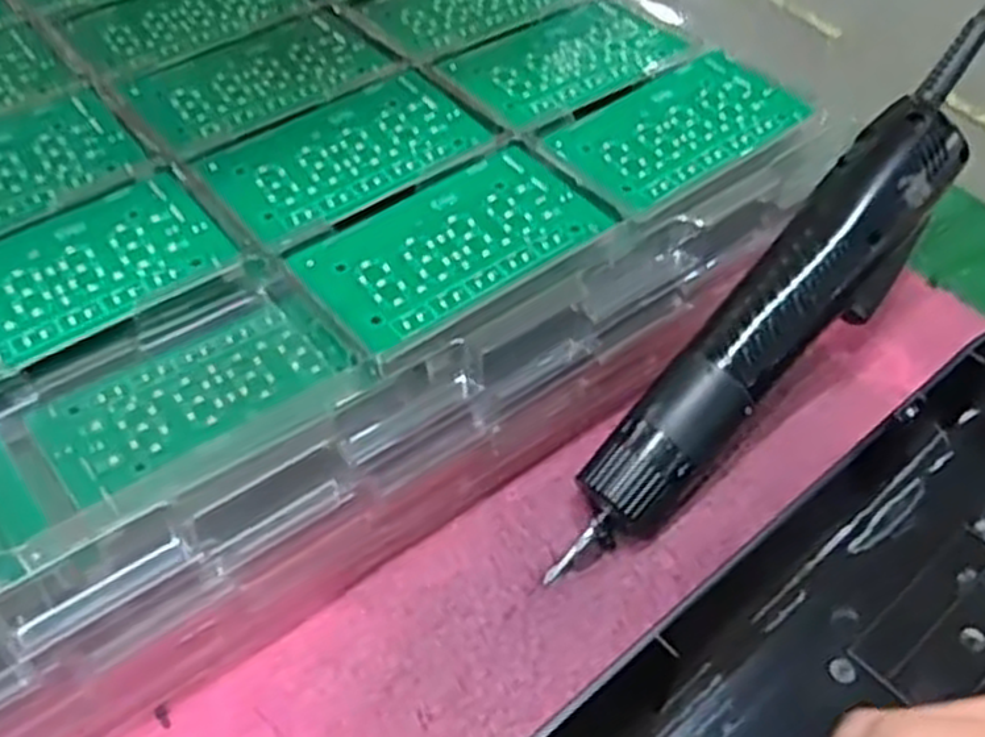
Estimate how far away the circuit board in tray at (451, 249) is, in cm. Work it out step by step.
Edge pixels: (331, 312), (575, 188)
True size: about 9.9 cm
Size in pixels = sqrt((575 - 331)^2 + (312 - 188)^2) = 274 px
Focal length: about 970 px
Distance = focal length * true size / size in pixels = 970 * 9.9 / 274 = 35.0 cm
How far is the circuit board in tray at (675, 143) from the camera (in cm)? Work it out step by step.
Edge pixels: (540, 145), (811, 109)
True size: about 11.3 cm
Size in pixels = sqrt((811 - 540)^2 + (145 - 109)^2) = 273 px
Distance = focal length * true size / size in pixels = 970 * 11.3 / 273 = 40.2 cm
